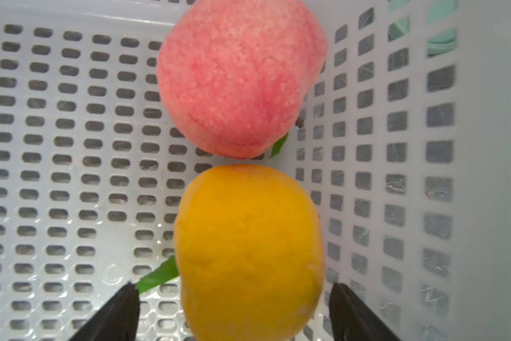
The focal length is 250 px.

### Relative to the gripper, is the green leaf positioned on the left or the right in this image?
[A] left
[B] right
[A]

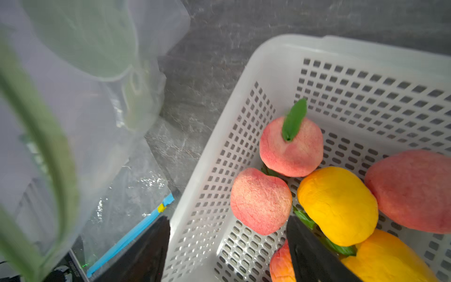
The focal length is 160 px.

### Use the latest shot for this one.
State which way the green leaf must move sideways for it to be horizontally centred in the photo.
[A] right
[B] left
[B]

